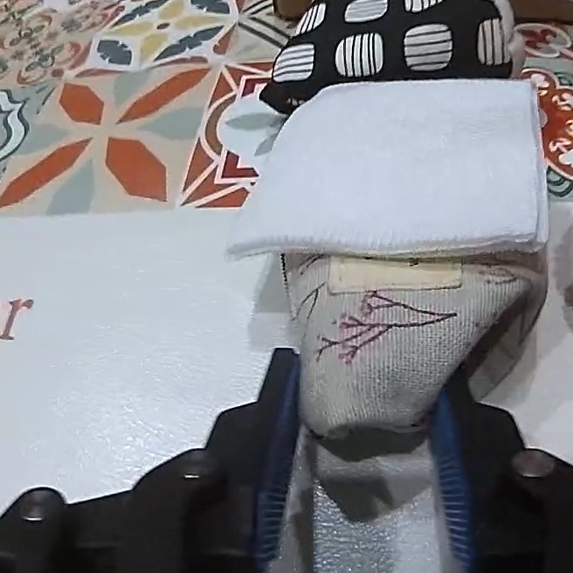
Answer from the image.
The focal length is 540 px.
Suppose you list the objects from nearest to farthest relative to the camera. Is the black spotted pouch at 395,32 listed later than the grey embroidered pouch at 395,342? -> Yes.
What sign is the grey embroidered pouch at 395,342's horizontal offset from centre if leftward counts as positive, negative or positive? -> Negative.
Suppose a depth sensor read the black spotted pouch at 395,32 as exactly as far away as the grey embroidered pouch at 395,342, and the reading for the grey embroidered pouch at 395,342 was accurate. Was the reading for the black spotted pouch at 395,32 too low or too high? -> Too low.
